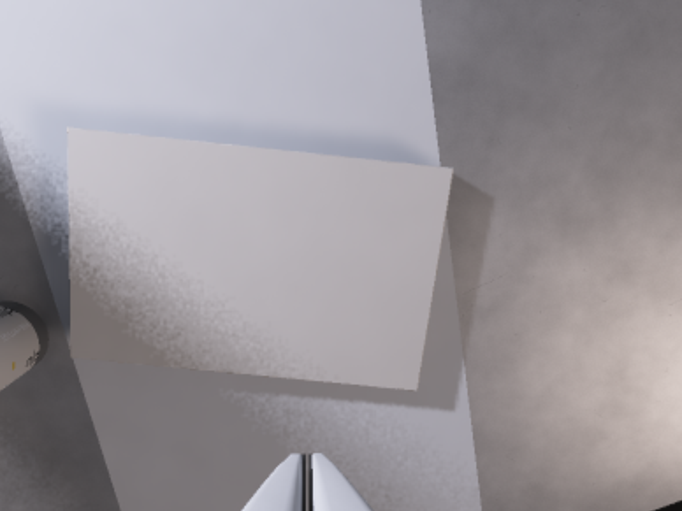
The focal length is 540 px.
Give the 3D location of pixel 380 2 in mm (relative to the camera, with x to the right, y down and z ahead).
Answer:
(25, -165, 369)

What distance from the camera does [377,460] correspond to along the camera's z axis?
1.402 ft

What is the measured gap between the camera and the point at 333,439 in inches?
16.63

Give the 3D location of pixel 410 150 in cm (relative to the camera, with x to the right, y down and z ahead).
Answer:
(4.7, -7.2, 38.6)

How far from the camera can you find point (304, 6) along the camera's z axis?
0.367 m

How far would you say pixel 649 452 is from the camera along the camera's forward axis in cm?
43.7

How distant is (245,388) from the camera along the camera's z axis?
0.411 metres

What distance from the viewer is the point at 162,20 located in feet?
1.194

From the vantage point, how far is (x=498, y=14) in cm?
37.5

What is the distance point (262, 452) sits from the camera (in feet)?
1.383
